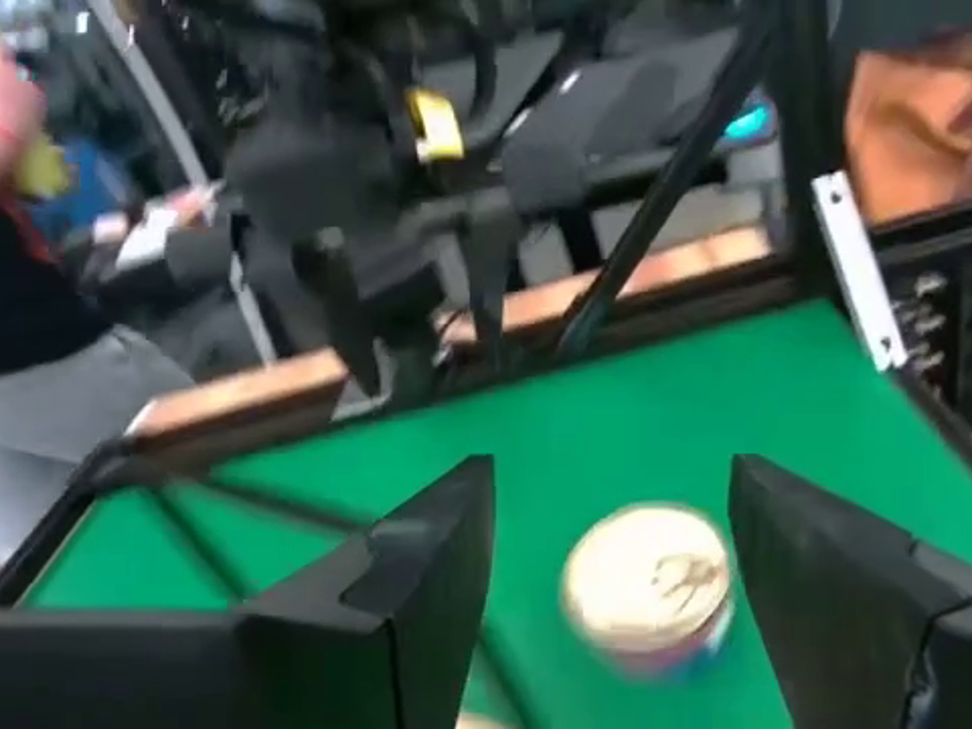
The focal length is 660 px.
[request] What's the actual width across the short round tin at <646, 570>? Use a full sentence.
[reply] To fit around the short round tin at <646, 570>, the fingers should spread 8.2 cm.
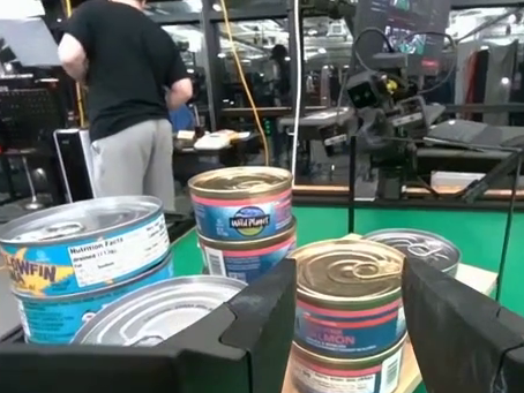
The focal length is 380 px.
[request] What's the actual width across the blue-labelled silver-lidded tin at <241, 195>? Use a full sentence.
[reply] To fit around the blue-labelled silver-lidded tin at <241, 195>, the fingers should spread 7.6 cm.
